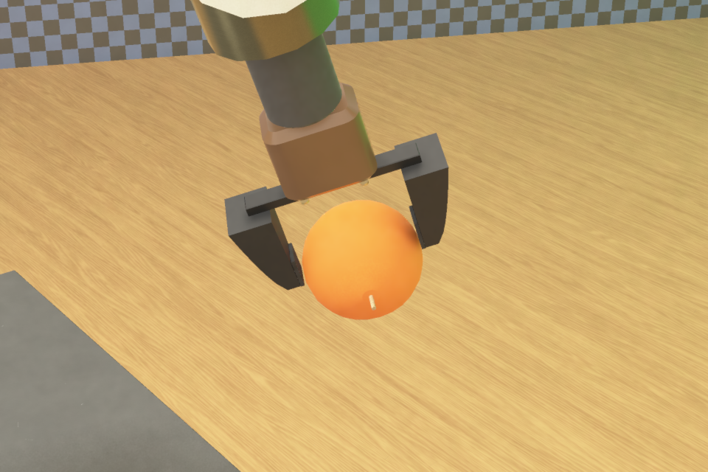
<question>Less than 73 centimetres from the camera: is that where the spot at x=130, y=425 is? Return a boolean.</question>
<answer>False</answer>
<question>Under 220 centimetres from the camera, the spot at x=1, y=386? Return a boolean.</question>
<answer>True</answer>
<question>How far away from the viewer does the spot at x=444, y=207 sit in centimetres? Just the number.</question>
<answer>70.1</answer>
<question>What's the distance to the spot at x=247, y=131 from the camera position in centimetres? Just the number.</question>
<answer>348.4</answer>
<question>Please report the distance between the lens and the spot at x=602, y=30. Measure in centimetres. Just the number.</question>
<answer>435.4</answer>
<question>In the actual world, the spot at x=130, y=425 is how far from the spot at x=257, y=444 in centimetres? Just the number.</question>
<answer>119.6</answer>
<question>Q: distance between the spot at x=1, y=386 and the spot at x=361, y=260 in centimetres? Just the number.</question>
<answer>46.3</answer>
